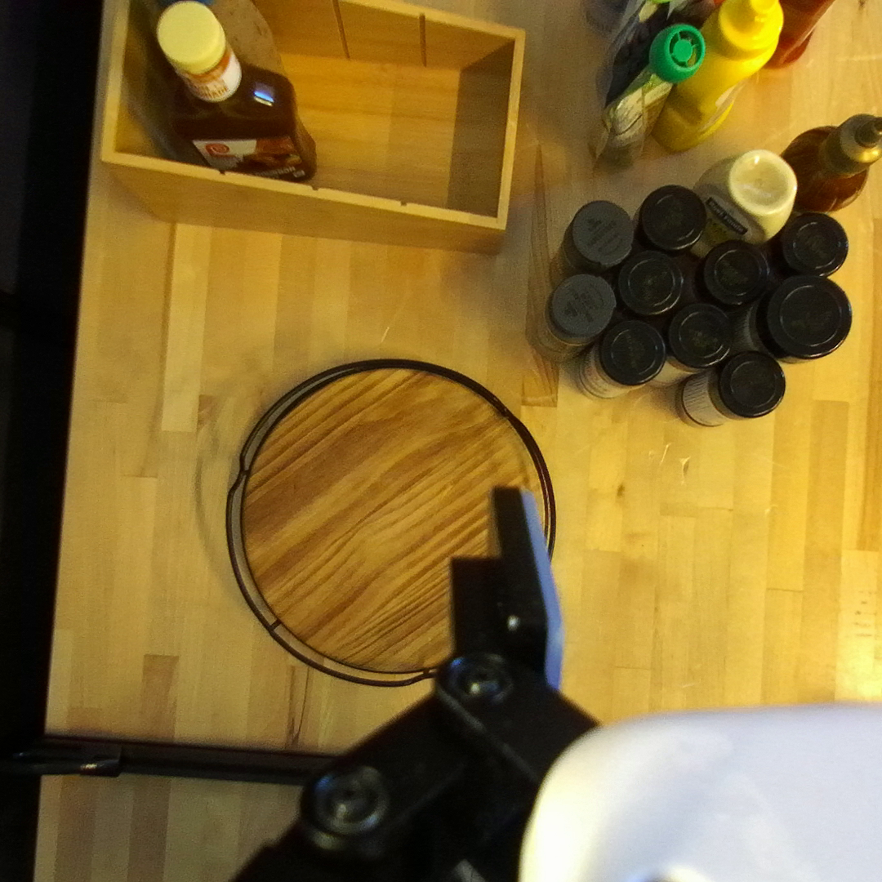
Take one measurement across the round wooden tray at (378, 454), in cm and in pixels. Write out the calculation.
Real size ≈ 24.5 cm
Opposite edges: (268, 629), (488, 391)
Size in pixels = √((488 − 268)² + (629 − 391)²) = 324 px
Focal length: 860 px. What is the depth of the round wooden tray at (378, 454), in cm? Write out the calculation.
Distance from the camera = focal length × real size ÷ size in pixels = 860 × 24.5 ÷ 324 = 65.0 cm
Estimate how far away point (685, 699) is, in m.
0.666
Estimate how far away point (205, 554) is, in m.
0.674
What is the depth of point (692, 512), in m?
0.667
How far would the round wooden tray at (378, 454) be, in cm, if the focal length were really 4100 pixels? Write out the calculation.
Distance from the camera = focal length × real size ÷ size in pixels = 4100 × 24.5 ÷ 324 = 310.0 cm
